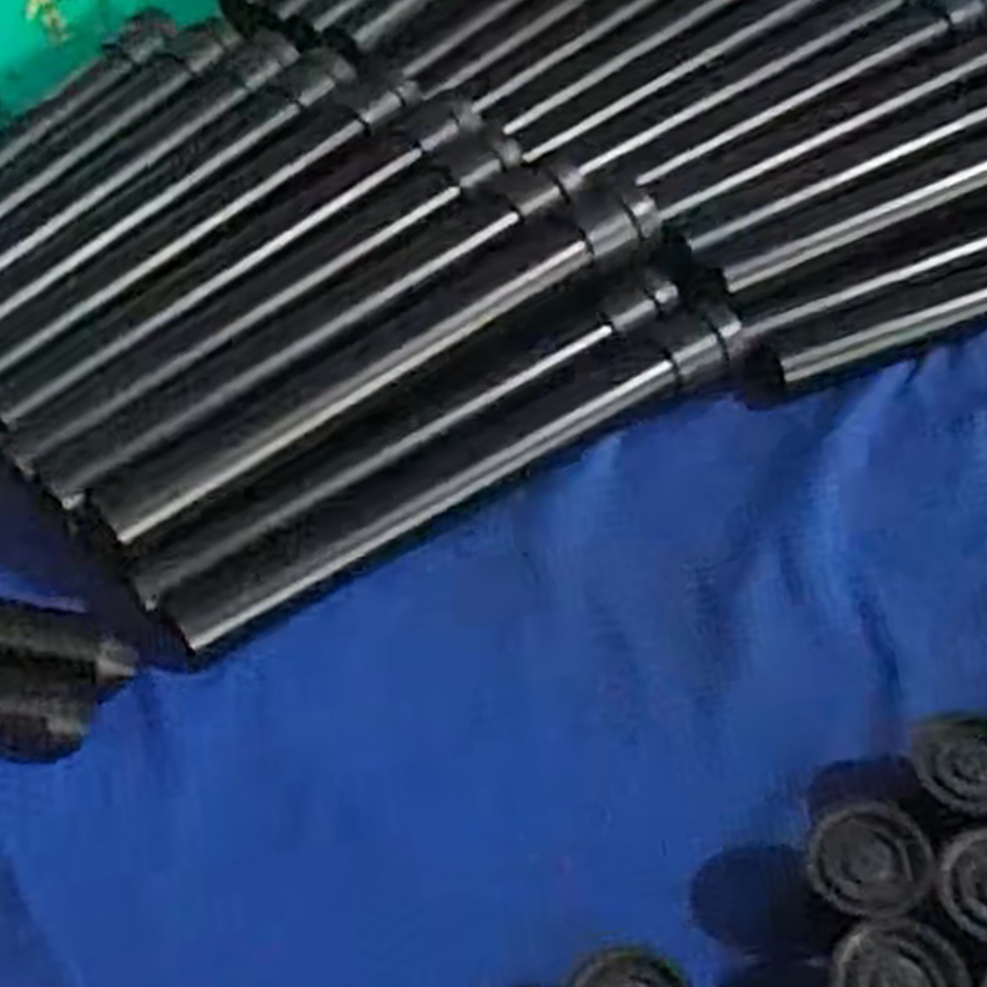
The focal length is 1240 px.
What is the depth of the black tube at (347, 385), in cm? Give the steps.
Opposite edges: (107, 519), (651, 200)
True size ≈ 24.2 cm
Size in the image = √((651 − 107)² + (519 − 200)²) = 631 px
Distance = focal length × true size ÷ size in the image = 1240 × 24.2 ÷ 631 = 47.6 cm
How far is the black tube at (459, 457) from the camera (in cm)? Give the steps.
Opposite edges: (175, 624), (740, 322)
True size ≈ 24.4 cm
Size in the image = √((740 − 175)² + (624 − 322)²) = 641 px
Distance = focal length × true size ÷ size in the image = 1240 × 24.4 ÷ 641 = 47.2 cm
